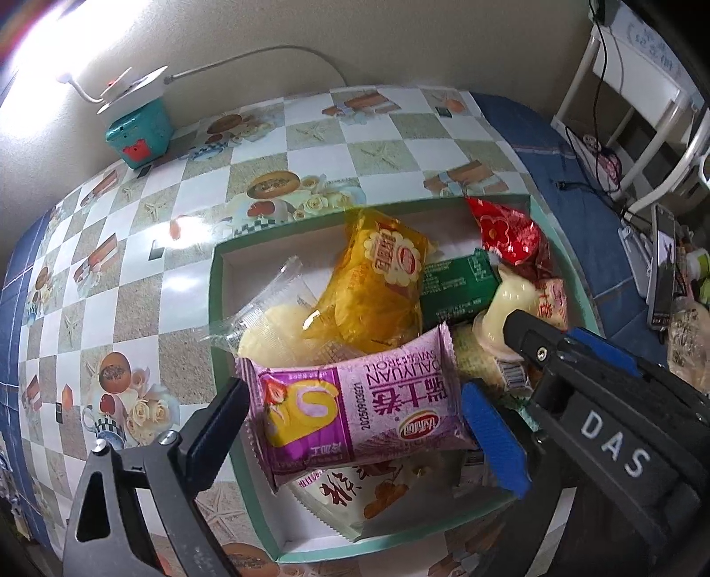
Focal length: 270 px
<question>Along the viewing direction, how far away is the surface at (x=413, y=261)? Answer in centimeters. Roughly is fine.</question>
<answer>roughly 15 cm</answer>
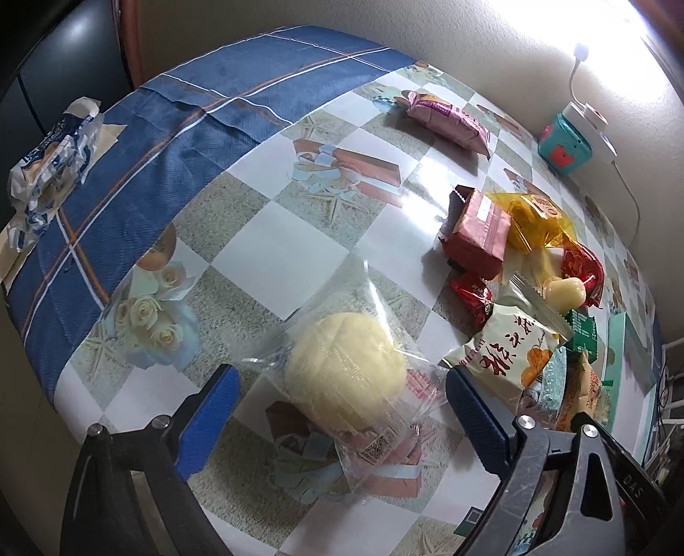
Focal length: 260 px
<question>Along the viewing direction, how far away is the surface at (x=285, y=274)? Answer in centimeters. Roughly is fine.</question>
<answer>roughly 15 cm</answer>
